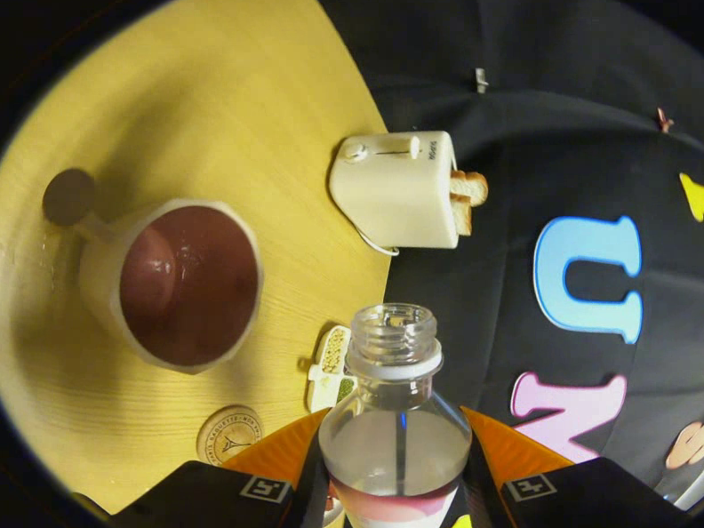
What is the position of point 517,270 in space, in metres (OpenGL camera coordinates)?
(0.350, -0.010, -0.548)

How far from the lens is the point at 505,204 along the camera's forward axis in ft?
2.031

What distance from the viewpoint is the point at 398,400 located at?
8.5 centimetres

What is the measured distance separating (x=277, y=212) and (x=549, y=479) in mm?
336

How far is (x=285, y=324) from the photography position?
0.327 m

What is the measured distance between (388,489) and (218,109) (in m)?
0.325

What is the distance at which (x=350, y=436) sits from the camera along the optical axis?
0.087 m

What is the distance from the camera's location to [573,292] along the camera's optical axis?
480 millimetres

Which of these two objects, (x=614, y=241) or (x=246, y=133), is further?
(x=614, y=241)

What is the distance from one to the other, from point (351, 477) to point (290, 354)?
260 mm

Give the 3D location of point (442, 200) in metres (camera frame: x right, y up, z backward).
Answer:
(0.108, 0.092, -0.341)

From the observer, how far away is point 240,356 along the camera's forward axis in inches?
9.92

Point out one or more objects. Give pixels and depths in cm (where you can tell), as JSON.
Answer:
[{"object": "coaster", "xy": [228, 434], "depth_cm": 20.8}, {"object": "cup", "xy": [180, 284]}, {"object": "uncapped bottle", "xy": [393, 423], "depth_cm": 8.3}, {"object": "counter", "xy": [216, 84]}, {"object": "toaster", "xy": [397, 188], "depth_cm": 34.3}]

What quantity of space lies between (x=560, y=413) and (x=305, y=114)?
758 mm

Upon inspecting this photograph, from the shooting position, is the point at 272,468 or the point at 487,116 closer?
the point at 272,468

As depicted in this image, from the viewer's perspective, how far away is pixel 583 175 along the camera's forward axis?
56.6 centimetres

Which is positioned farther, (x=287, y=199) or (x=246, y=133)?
(x=287, y=199)

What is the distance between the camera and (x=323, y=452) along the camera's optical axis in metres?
0.089
